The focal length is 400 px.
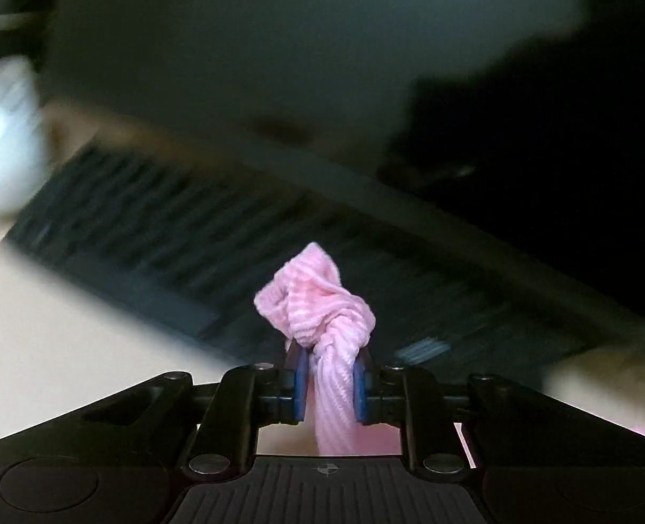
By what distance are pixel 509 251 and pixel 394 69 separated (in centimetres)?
12.9

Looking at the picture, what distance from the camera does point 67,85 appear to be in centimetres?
25.0

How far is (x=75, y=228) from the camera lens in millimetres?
206

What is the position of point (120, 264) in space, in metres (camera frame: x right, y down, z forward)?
(-0.113, 0.002, 0.203)

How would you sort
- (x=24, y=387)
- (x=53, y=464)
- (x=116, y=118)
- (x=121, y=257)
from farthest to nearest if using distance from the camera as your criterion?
(x=116, y=118), (x=121, y=257), (x=24, y=387), (x=53, y=464)

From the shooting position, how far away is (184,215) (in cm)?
23.0

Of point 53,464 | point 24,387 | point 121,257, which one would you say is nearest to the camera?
point 53,464

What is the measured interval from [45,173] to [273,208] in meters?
0.17

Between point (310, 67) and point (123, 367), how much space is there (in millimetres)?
195

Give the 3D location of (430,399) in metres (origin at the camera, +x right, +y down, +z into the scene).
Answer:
(0.024, 0.031, 0.084)

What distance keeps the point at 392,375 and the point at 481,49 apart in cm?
17.7

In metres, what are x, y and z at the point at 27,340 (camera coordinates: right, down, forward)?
(-0.163, 0.044, 0.172)

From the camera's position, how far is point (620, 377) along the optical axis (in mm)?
320

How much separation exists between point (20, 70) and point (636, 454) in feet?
1.42

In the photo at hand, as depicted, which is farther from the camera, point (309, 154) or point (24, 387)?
point (309, 154)

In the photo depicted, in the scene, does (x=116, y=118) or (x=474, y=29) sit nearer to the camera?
(x=474, y=29)

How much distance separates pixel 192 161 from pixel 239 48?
0.08 meters

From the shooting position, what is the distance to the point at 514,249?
8.89 inches

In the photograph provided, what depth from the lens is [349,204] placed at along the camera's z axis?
0.24 meters

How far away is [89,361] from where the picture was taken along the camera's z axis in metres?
0.18

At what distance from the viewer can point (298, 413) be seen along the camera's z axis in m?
0.10

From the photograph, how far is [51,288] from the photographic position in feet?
0.67

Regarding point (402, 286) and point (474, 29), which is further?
point (402, 286)
